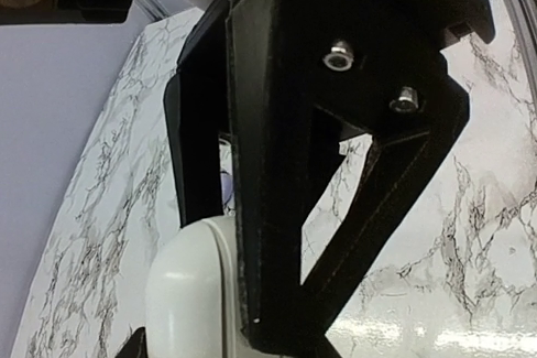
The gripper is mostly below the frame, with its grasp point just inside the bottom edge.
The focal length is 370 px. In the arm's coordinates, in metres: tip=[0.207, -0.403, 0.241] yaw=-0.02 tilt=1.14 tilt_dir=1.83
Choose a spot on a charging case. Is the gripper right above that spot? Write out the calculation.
Charging case: at (190, 310)
Going straight down, the gripper lands at: (228, 345)
Error right in the image ~ 0.007 m, ignoring height (the point only appears left of the landing spot because of the viewpoint)
Error up in the image ~ 0.004 m
Image right, in the arm's axes = (cos(yaw), sin(yaw)) = (cos(-0.02), sin(-0.02)) = (1.000, -0.020)
Image up, in the arm's axes = (-sin(yaw), cos(yaw)) = (0.020, 1.000)
Move = error right * image right + error up * image up = 0.007 * (1.000, -0.020) + 0.004 * (0.020, 1.000) = (0.007, 0.004) m
Target = tip + move = (0.207, -0.403) + (0.007, 0.004) = (0.214, -0.399) m
Length of the move = sqrt(0.007**2 + 0.004**2) = 0.008 m
Lined up (within 0.02 m)? 0.008 < 0.02, so yes
